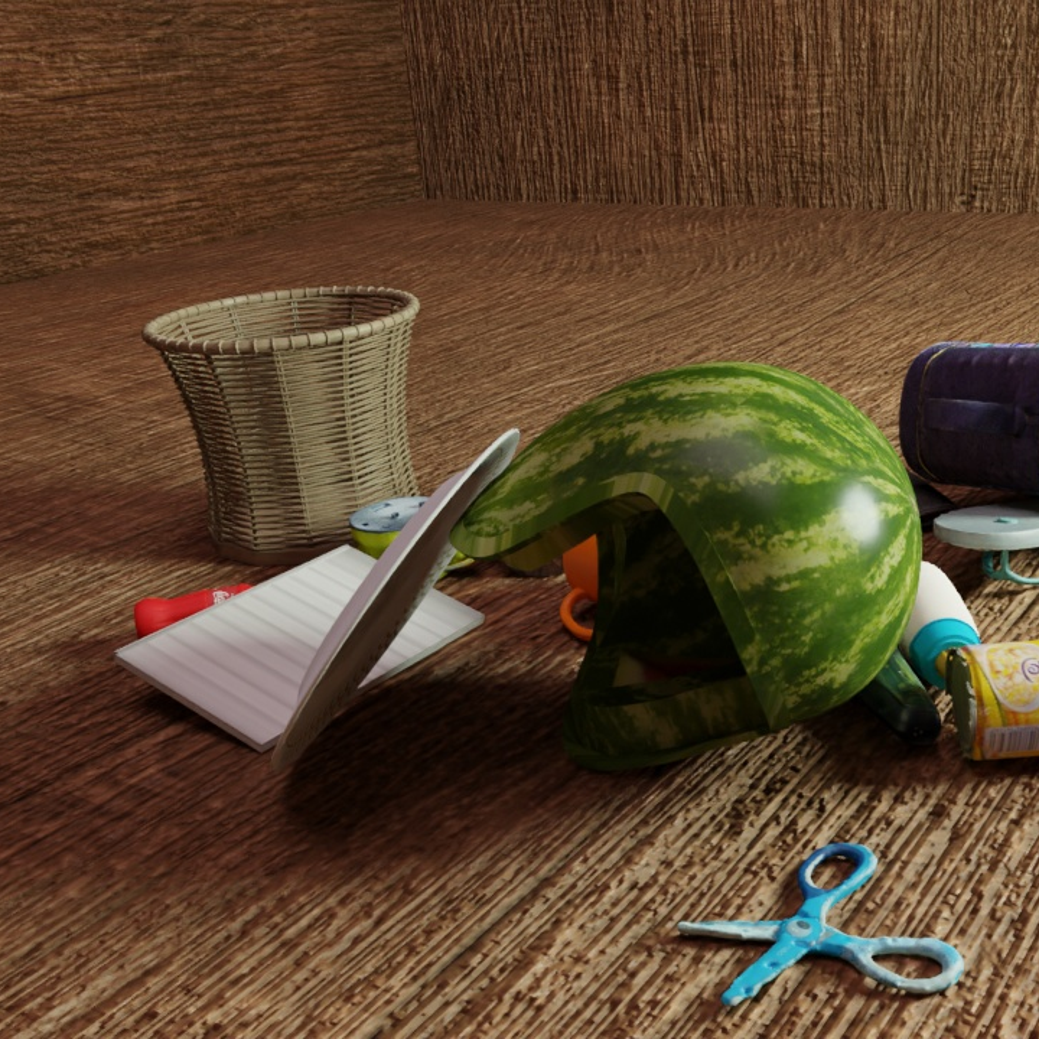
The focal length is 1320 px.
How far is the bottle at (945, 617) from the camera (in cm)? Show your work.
Edges: (952, 583), (925, 684)
Actual size ≈ 6.8 cm
Apparent size = √((952 - 925)² + (684 - 583)²) = 105 px
Distance = focal length × actual size / apparent size = 1320 × 6.8 / 105 = 85.5 cm
